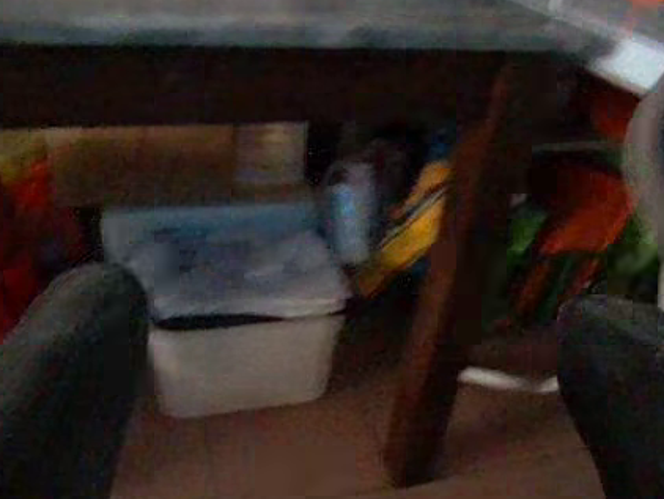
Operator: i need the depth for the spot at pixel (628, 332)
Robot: Around 8.7 centimetres.
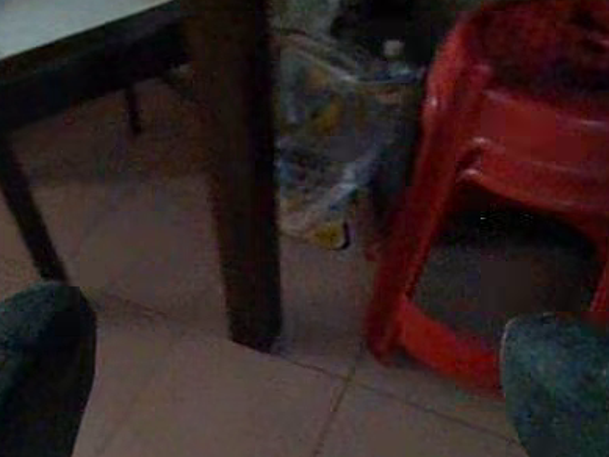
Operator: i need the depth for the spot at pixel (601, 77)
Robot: Around 67.2 centimetres.
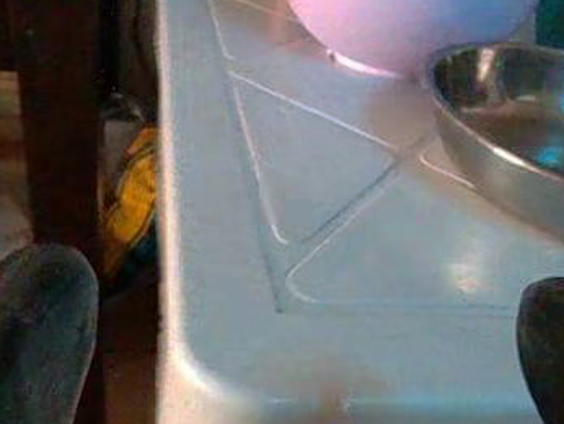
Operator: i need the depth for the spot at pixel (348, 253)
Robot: Around 20.8 centimetres.
